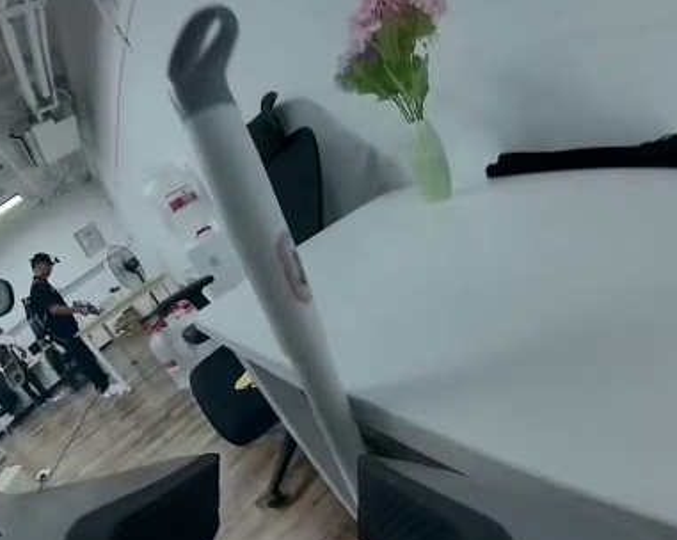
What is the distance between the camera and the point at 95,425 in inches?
63.31

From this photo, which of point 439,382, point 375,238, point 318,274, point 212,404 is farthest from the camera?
point 212,404

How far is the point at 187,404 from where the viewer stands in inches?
60.27

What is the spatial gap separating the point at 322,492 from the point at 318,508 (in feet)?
0.199

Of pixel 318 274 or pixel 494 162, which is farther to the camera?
pixel 494 162

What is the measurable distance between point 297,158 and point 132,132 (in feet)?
6.428

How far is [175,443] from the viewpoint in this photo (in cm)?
117.1

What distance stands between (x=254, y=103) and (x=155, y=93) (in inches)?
35.10

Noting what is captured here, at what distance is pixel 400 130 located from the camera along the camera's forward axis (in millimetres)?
650

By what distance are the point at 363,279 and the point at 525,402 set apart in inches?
7.24

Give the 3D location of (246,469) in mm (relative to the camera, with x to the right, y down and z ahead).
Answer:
(-374, 853, 898)

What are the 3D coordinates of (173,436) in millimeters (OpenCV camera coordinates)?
(-1001, 1002, 1234)

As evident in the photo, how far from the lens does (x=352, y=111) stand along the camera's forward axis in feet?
2.286

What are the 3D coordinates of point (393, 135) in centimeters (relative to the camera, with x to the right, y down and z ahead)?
(14.1, -33.3, 66.9)

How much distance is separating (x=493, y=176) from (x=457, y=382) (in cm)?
49.6

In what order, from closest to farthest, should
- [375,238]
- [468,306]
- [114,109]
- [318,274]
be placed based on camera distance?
[468,306], [318,274], [375,238], [114,109]

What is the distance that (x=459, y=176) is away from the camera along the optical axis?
619 millimetres

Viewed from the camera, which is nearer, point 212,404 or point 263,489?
point 212,404

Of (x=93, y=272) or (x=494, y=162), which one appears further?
(x=93, y=272)

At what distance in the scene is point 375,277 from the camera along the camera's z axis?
0.256 m

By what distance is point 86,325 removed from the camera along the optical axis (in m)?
1.739

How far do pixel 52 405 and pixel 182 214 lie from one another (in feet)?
14.899

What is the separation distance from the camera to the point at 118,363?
9.889 feet
